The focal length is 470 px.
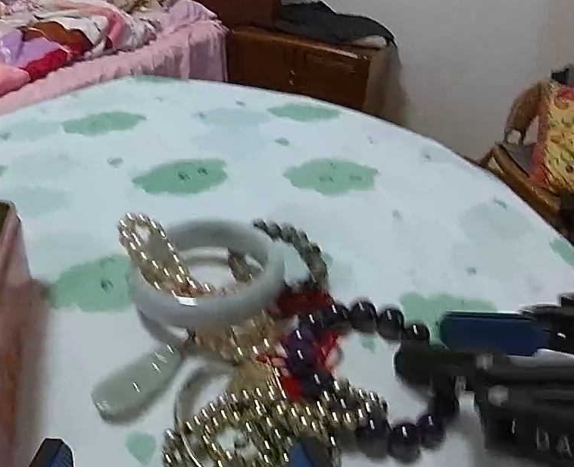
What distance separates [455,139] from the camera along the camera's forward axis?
1.902 metres

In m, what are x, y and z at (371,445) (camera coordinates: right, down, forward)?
(0.036, 0.080, 0.168)

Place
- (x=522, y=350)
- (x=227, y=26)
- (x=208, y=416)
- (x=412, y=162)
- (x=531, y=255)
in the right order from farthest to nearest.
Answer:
(x=227, y=26) → (x=412, y=162) → (x=531, y=255) → (x=522, y=350) → (x=208, y=416)

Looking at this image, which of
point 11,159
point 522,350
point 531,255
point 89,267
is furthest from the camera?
point 11,159

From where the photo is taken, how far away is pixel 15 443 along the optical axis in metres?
0.140

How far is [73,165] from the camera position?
1.061 ft

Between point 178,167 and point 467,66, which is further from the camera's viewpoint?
point 467,66

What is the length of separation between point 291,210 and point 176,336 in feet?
0.429

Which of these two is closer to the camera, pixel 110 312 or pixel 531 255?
pixel 110 312

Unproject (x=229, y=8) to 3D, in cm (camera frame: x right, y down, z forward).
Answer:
(-17.3, -89.4, 168.5)

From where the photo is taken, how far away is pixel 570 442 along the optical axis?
106 millimetres

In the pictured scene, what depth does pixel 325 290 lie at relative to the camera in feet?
0.772

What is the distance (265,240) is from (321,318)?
4.7 cm

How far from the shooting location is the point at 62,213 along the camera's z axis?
10.74 inches

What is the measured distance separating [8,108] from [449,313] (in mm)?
1002

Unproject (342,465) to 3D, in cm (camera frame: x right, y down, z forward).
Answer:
(2.4, 8.5, 15.9)

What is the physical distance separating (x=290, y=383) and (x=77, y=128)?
12.12 inches

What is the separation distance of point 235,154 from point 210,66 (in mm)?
1356

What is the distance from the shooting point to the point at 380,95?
1.763 metres

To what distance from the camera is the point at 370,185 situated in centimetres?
34.4

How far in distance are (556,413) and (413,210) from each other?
0.221 meters

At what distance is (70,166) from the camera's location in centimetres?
32.1
